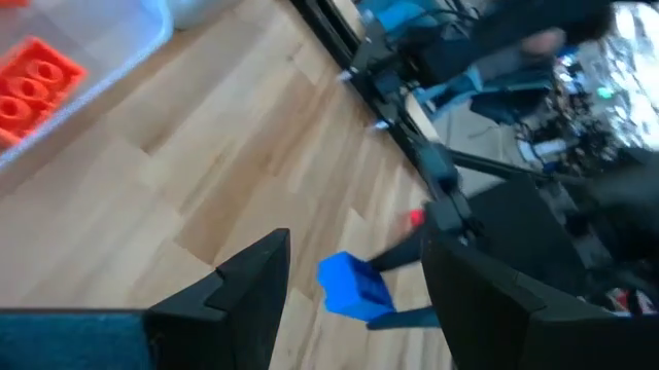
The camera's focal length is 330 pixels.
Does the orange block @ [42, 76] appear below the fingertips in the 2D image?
No

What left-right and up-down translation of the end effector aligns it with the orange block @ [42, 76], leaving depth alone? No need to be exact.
Left: 7 in, up: 2 in

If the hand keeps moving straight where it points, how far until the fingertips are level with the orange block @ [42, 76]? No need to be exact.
Approx. 5 in

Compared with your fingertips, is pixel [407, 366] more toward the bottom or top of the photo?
Bottom

